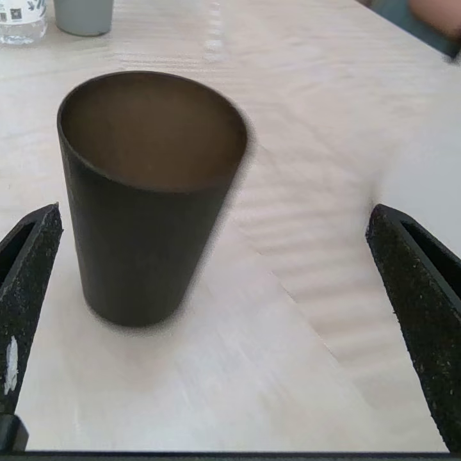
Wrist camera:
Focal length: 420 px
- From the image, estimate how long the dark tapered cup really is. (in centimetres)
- 11.6 cm
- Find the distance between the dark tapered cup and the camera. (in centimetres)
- 20.0 cm
